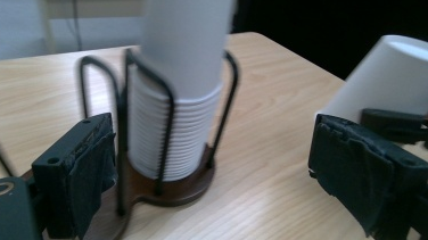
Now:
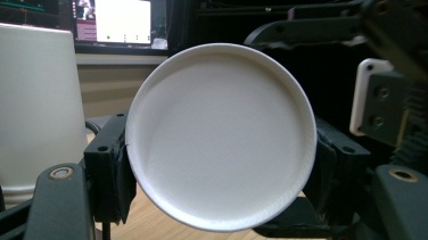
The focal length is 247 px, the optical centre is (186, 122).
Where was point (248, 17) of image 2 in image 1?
out of view
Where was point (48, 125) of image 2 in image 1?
[208, 52]
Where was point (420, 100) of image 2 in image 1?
out of view
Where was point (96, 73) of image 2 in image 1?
out of view
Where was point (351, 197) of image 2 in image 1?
on the gripper
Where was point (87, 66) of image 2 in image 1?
out of view
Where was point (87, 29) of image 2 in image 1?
out of view
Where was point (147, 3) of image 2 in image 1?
out of view
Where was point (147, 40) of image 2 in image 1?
out of view
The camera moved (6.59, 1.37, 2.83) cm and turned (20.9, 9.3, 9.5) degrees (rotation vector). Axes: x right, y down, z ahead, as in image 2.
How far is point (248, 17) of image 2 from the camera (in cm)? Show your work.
In image 1: out of view, so can't triangulate
Depth by eye: about 126.0 cm
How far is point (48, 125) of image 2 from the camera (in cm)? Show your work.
In image 1: (208, 52)
Lens distortion: small
Without the rotation = (208, 52) rotated by (-20.9, -9.3, -9.5) degrees = (163, 144)
Parallax in x = 163 - 48 = 115 px
Pixels from centre = 163 - 186 = -23 px
Depth = (focal length * move right - pixels from centre * move ahead) / parallax = (247 * 6.59 - (-23) * 2.83) / 115 = (1627.73 - (-65.09)) / 115 = 1692.82 / 115 = 14.7 cm
